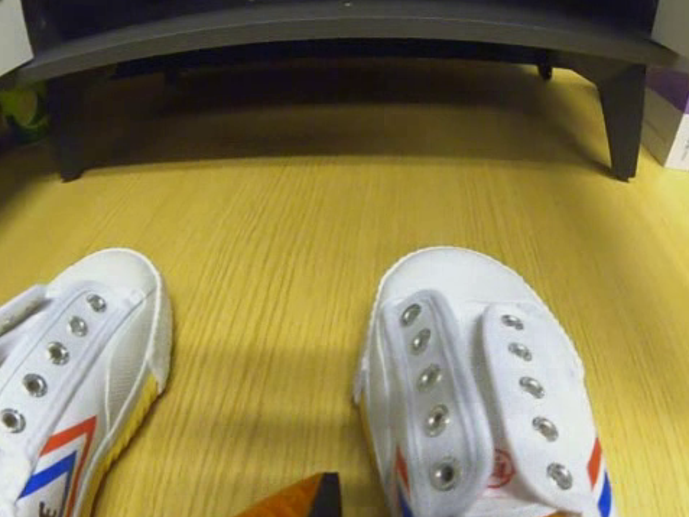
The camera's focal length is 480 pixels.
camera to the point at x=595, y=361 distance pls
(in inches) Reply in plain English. Estimated at 7.6 inches.
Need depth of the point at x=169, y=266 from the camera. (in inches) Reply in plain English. It's 10.2 inches away.
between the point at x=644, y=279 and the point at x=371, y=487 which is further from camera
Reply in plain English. I'd go with the point at x=644, y=279.
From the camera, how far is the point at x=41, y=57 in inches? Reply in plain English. The depth is 10.5 inches.
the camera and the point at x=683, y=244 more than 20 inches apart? no
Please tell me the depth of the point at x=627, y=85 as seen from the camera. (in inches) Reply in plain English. The camera is 10.2 inches from the point at x=627, y=85.
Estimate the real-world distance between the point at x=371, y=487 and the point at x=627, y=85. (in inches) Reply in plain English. Estimated: 12.7 inches.
